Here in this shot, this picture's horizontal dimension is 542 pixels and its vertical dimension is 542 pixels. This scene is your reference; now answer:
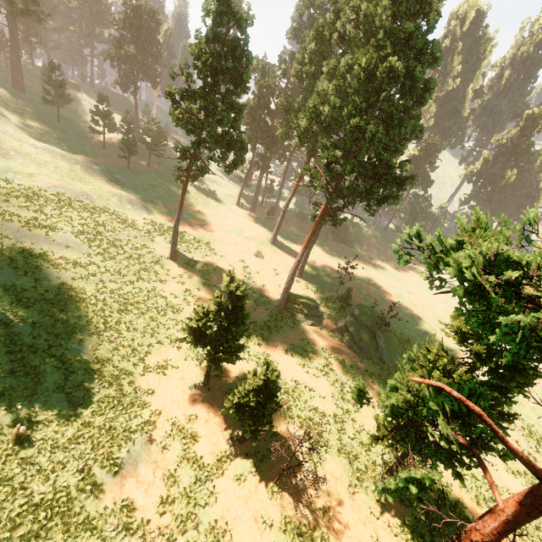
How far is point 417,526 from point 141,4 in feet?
261

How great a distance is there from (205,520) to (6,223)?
1015 inches

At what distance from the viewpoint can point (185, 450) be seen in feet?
48.9

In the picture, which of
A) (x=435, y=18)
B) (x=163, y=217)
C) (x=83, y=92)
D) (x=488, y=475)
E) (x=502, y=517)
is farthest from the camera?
(x=83, y=92)

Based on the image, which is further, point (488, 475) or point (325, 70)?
point (325, 70)

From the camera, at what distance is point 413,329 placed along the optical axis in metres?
37.2

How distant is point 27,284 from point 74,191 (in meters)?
16.5

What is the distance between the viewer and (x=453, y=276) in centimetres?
508

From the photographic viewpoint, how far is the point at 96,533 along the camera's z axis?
10891mm

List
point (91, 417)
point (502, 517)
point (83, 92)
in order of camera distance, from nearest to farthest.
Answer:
point (502, 517) → point (91, 417) → point (83, 92)

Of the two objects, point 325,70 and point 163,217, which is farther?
point 163,217

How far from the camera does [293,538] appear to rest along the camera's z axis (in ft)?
41.2

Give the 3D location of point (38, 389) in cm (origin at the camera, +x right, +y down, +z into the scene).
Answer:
(-1228, 629, 1432)

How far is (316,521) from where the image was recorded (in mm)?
13672

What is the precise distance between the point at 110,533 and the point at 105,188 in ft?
120

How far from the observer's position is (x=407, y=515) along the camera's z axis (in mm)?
15680

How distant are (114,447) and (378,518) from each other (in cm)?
1466

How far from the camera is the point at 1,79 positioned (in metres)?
48.1

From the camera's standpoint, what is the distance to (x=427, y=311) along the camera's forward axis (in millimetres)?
43906

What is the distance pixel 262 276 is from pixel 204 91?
71.8ft

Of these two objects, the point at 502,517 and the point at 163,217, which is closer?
the point at 502,517

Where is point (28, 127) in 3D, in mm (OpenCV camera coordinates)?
(-34302, -20294, 38312)

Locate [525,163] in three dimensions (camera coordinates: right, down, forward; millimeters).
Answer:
(59865, -25400, 63750)
